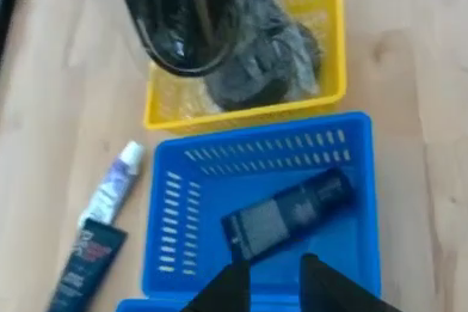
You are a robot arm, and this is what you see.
Q1. will need to grip the dark tube, how wide is it
A1. Width-wise, the dark tube comes in at 0.035 m.

Q2. how far away is the blue tray from the camera in this shot
A2. The blue tray sits 0.266 m from the camera.

